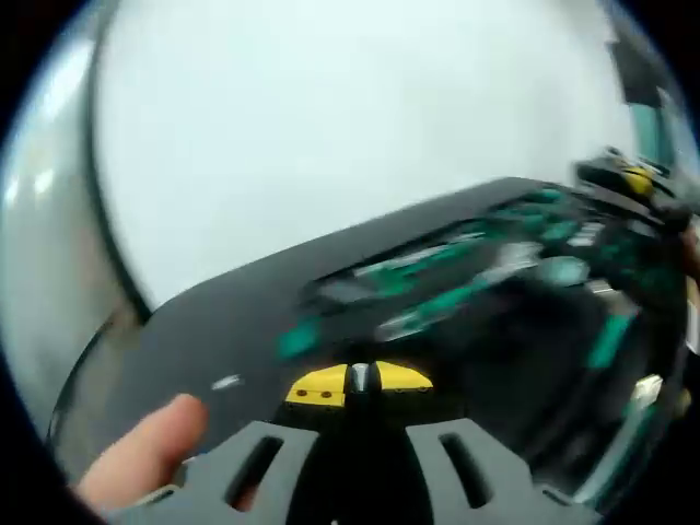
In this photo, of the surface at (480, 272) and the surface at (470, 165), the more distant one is the surface at (470, 165).
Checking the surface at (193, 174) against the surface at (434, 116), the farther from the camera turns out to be the surface at (434, 116).
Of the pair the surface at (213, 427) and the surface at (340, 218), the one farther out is the surface at (340, 218).
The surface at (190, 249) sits 470 millimetres from the camera.
